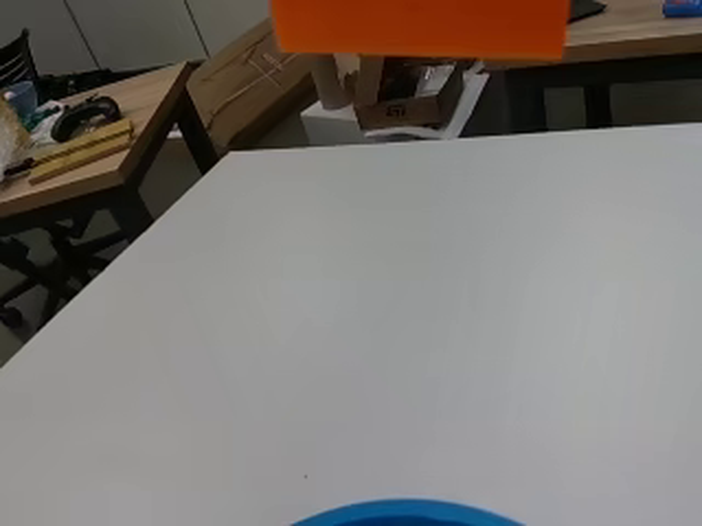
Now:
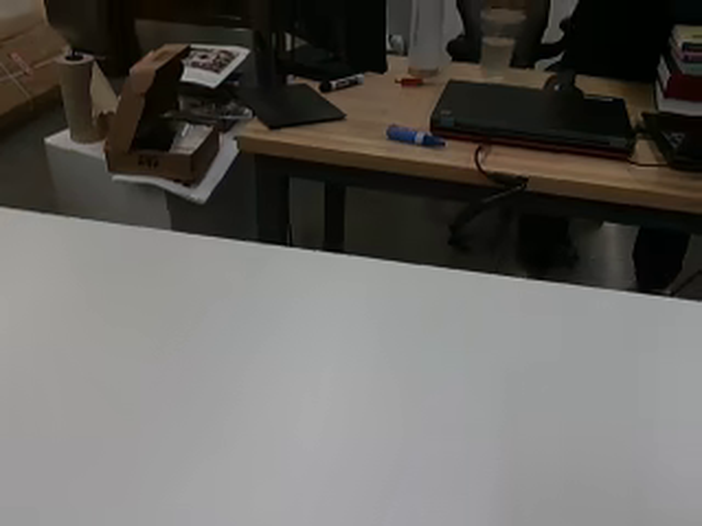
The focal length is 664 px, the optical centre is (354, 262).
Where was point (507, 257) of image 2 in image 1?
out of view
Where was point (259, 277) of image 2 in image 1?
[535, 167]
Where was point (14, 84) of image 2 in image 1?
[269, 81]
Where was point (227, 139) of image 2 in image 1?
[471, 74]
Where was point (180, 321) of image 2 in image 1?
[453, 222]
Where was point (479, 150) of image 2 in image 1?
out of view
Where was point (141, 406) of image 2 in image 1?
[424, 308]
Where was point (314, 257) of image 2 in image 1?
[600, 136]
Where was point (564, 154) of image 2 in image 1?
out of view
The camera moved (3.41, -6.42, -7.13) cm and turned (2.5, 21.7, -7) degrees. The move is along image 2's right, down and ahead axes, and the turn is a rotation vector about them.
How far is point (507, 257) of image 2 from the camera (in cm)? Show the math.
Match in image 1: out of view, so can't triangulate
Estimated depth: about 222.2 cm
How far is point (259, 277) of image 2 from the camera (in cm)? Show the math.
Match in image 1: (535, 167)
Lens distortion: small
With the camera's turn undone = (535, 167) rotated by (-2.5, -21.7, 7) degrees = (287, 206)
Parallax in y = 206 - 277 = -71 px
Pixels from centre = 206 - 262 = -56 px
Depth = (focal length * move down - pixels from centre * move ahead) / parallax = (664 * (-6.42) - (-56) * (-7.13)) / (-71) = (-4262.88 - 399.28) / (-71) = -4662.16 / (-71) = 65.7 cm
